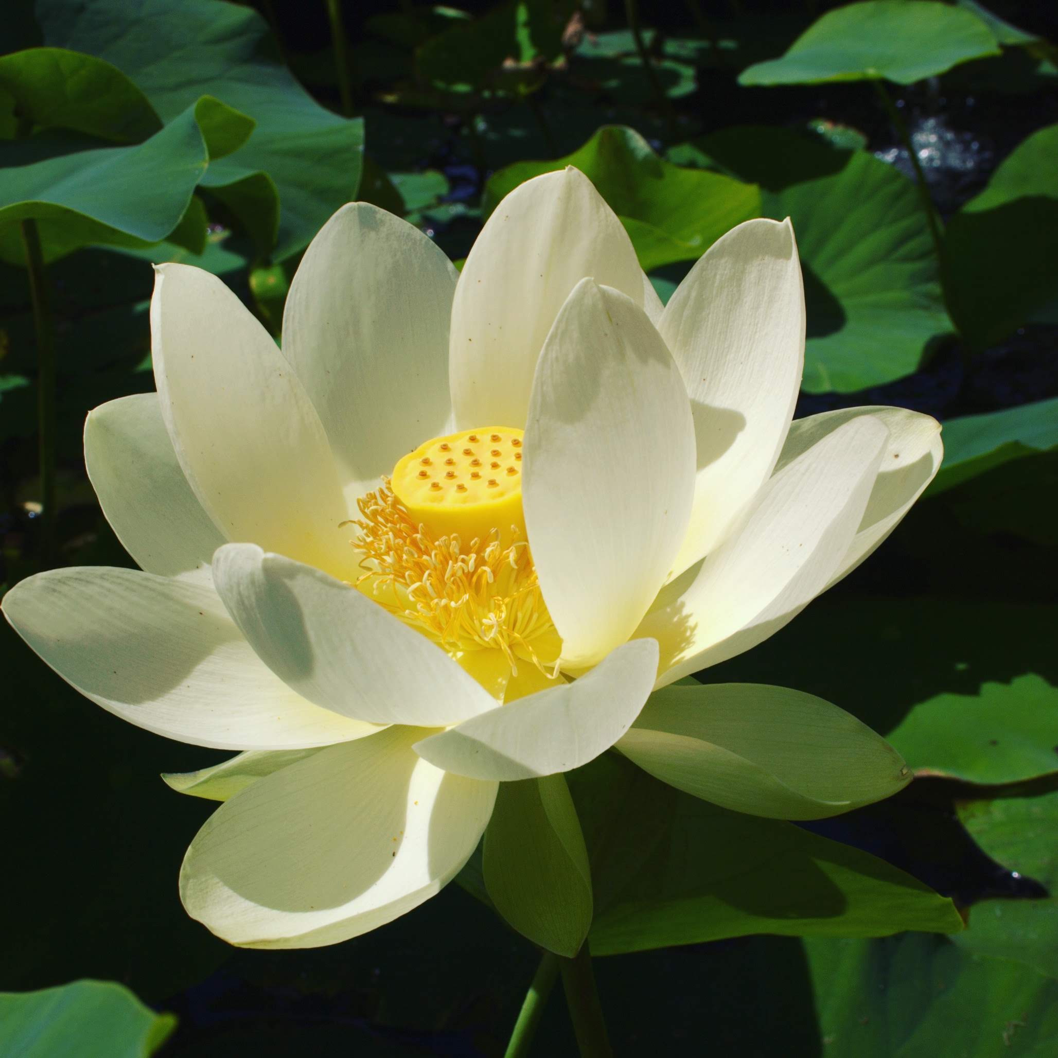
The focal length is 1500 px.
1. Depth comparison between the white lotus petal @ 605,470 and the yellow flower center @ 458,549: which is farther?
The yellow flower center.
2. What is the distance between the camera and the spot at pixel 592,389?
12.9 inches.
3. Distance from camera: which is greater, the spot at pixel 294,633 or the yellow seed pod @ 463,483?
The yellow seed pod @ 463,483.
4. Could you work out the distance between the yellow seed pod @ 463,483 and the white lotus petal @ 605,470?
2.3 inches.
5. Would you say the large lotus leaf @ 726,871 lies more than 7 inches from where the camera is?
Yes.
